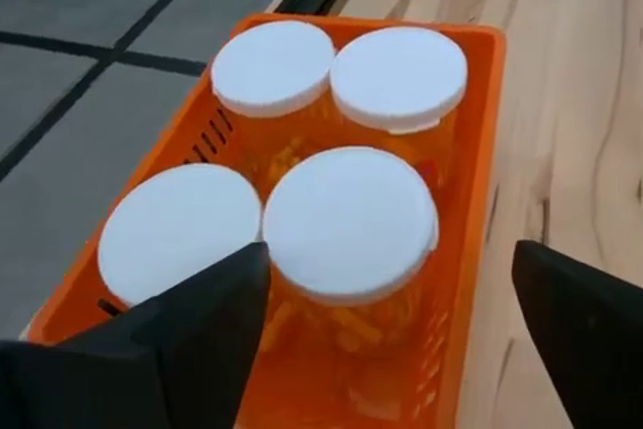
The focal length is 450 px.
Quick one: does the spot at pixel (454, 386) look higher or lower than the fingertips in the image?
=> lower
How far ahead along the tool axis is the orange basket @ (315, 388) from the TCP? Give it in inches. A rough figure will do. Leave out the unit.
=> 1
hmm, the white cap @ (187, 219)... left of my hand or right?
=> left
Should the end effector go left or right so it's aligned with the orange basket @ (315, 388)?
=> left
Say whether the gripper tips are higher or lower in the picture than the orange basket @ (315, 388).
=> higher
